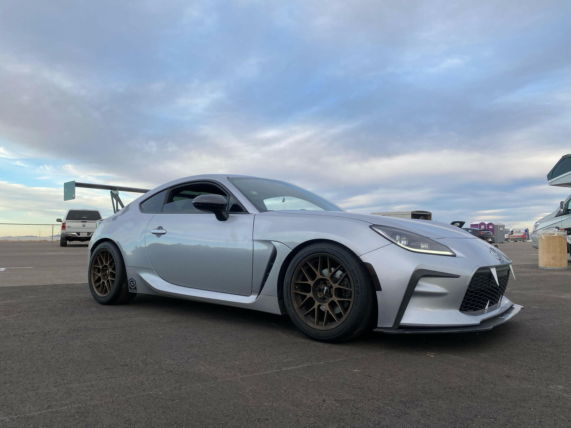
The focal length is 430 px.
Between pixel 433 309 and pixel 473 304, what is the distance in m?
0.33

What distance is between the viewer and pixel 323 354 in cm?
275

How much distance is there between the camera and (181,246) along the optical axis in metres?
3.92

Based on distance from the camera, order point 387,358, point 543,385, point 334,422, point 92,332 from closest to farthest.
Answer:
point 334,422, point 543,385, point 387,358, point 92,332

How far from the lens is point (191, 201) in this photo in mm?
4176

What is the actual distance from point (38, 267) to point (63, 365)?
7.53 meters

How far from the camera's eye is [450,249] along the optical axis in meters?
2.90

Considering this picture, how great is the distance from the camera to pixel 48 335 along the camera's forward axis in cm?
322

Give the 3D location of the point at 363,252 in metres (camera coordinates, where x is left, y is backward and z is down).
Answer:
(-0.52, -2.88, 0.26)

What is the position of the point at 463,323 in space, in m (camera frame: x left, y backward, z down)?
(-1.14, -2.74, 0.71)

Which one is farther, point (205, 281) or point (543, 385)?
point (205, 281)

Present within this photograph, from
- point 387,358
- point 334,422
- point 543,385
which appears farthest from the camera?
point 387,358

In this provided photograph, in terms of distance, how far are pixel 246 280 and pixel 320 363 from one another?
1063 millimetres

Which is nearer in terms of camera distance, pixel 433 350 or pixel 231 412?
pixel 231 412

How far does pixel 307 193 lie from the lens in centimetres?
447

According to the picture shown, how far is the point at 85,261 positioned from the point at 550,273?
10.9 meters

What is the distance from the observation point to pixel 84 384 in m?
2.20

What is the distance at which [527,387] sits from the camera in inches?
86.7

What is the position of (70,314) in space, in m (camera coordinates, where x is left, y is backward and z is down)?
(2.01, -4.01, 0.94)

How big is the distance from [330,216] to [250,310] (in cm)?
166

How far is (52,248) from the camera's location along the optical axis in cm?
1977

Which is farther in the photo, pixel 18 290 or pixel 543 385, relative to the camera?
pixel 18 290

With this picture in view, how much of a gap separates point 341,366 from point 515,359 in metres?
1.14
